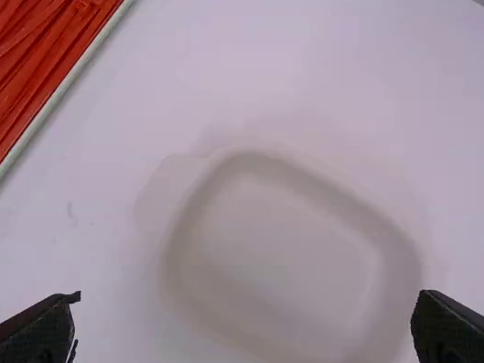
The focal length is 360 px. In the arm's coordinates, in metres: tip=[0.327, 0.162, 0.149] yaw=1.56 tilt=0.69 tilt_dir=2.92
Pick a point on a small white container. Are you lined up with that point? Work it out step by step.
Small white container: pixel (288, 270)
Where the gripper would land, going straight down: (205, 279)
Error right in the image ≈ 0.065 m
Error up in the image ≈ 0.007 m
Image right, in the arm's axes = (cos(yaw), sin(yaw)) = (cos(1.56), sin(1.56)) = (0.011, 1.000)
Image up, in the arm's axes = (-sin(yaw), cos(yaw)) = (-1.000, 0.011)
Move = error right × image right + error up × image up = 0.065 × (0.011, 1.000) + 0.007 × (-1.000, 0.011) = (-0.006, 0.065) m
Goal = tip + move = (0.327, 0.162) + (-0.006, 0.065) = (0.321, 0.227) m
Length of the move = √((-0.006)² + 0.065²) = 0.065 m
Lined up (within 0.02 m)? 0.065 ≥ 0.02, so no
